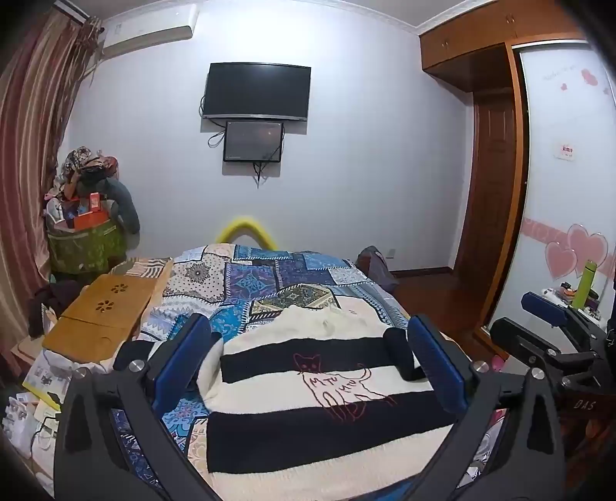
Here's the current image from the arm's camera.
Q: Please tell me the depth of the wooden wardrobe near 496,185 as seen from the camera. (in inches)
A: Estimated at 65.3 inches.
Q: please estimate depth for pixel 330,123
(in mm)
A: 1607 millimetres, roughly.
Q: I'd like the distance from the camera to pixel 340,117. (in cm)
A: I'd say 160.9 centimetres.
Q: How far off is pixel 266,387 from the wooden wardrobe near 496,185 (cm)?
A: roughly 242.1 centimetres
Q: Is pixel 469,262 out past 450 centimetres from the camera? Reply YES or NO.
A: NO.
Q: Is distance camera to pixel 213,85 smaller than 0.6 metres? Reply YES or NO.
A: NO.
